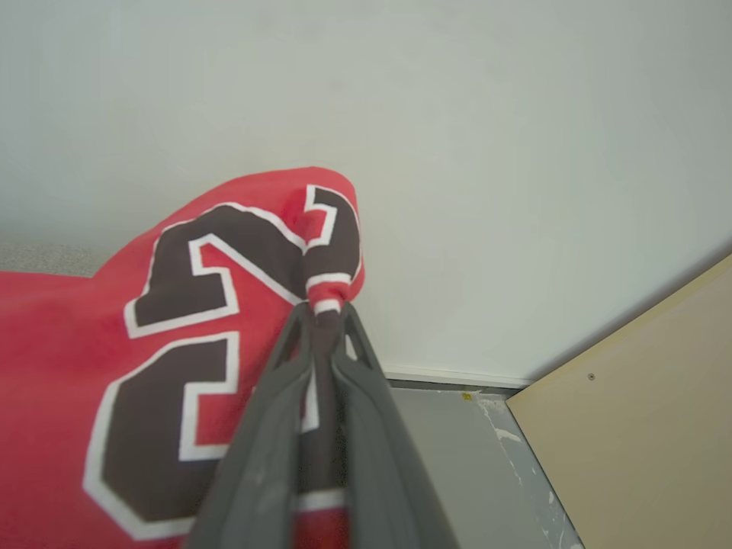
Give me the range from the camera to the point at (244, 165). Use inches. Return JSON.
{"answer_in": 12.6}
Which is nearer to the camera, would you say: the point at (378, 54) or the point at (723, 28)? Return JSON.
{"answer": "point at (378, 54)"}
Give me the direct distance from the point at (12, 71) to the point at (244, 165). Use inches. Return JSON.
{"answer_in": 6.5}
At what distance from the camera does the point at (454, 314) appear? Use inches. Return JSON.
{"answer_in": 21.1}
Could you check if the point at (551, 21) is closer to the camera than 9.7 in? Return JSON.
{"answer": false}
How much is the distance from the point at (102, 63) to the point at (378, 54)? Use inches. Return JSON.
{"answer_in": 7.8}
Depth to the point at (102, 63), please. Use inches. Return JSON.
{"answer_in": 9.7}
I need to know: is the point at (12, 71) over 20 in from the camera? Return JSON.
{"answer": false}
